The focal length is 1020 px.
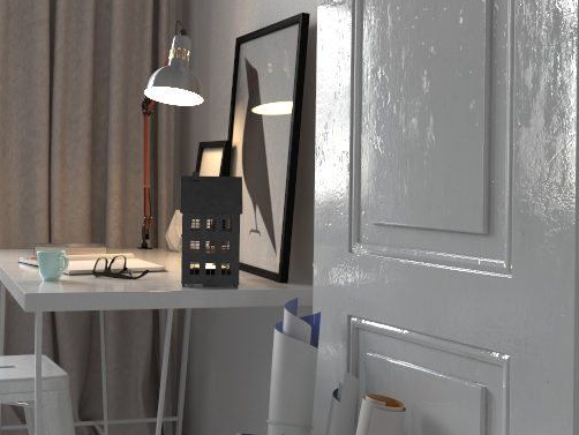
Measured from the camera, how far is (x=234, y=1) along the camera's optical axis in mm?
2954

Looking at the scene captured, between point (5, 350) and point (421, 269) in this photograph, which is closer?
point (421, 269)

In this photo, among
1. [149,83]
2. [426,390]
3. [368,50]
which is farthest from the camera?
[149,83]

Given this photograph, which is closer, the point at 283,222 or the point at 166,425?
the point at 283,222

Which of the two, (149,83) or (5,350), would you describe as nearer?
(149,83)

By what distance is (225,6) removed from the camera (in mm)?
3040

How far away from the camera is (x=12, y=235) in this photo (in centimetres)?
322

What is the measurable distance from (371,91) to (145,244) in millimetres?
1567

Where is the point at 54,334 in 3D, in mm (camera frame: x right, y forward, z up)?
(-767, 3321, -381)

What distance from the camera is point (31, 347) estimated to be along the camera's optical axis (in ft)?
10.6

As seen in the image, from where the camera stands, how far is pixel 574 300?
1398 mm

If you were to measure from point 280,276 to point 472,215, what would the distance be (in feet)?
2.68

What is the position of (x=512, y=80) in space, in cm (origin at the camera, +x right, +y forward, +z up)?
(32, 149, 20)

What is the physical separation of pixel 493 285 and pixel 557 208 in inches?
6.8

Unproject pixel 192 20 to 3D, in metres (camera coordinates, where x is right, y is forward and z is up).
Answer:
(-0.33, 3.39, 0.66)

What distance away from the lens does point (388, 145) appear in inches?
69.2

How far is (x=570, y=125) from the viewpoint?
140cm

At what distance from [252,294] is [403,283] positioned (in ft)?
1.77

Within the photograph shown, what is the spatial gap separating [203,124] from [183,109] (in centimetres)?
26

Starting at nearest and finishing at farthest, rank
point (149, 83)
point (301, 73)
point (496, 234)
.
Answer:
point (496, 234), point (301, 73), point (149, 83)

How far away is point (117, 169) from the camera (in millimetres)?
3258

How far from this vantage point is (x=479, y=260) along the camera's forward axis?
1567mm

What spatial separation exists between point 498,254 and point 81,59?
208 centimetres
